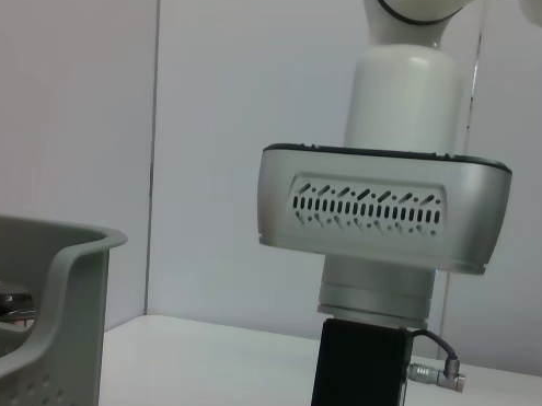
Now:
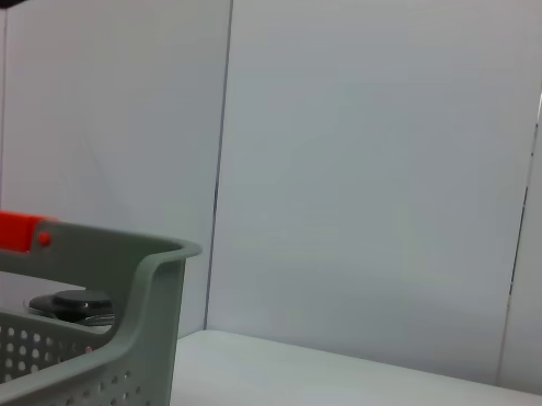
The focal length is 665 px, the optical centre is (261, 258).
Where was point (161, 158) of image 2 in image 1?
[89, 137]
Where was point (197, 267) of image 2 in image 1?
[133, 249]
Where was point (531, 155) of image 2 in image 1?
[465, 129]
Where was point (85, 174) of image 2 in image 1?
[6, 157]
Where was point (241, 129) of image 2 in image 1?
[174, 106]
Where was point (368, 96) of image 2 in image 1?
[303, 71]
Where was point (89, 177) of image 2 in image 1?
[10, 160]
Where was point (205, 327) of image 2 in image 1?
[145, 312]
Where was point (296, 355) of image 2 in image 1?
[238, 336]
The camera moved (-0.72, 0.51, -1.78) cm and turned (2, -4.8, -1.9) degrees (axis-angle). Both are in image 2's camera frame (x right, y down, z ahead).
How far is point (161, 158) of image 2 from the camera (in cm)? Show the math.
In image 1: (89, 137)
Lens distortion: small
Without the rotation = (89, 137) rotated by (-2, 4.8, 1.9) degrees = (152, 158)
Shift in x = 152 - 161 = -9 px, too small to triangulate
Estimated depth: about 75.5 cm
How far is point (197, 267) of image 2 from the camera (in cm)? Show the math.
In image 1: (133, 249)
Lens distortion: small
Without the rotation = (133, 249) rotated by (-2, 4.8, 1.9) degrees = (190, 269)
Shift in x = 190 - 197 = -7 px, too small to triangulate
Estimated depth: about 88.2 cm
